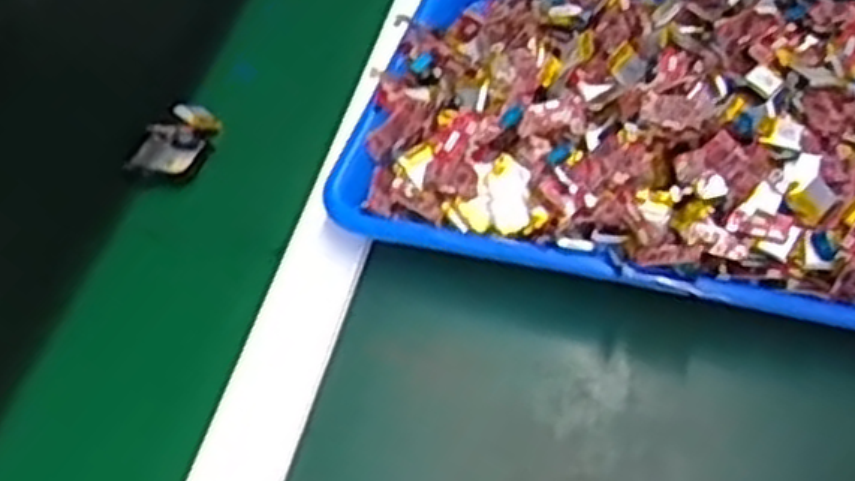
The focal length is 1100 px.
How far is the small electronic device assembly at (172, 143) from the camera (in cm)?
61.8
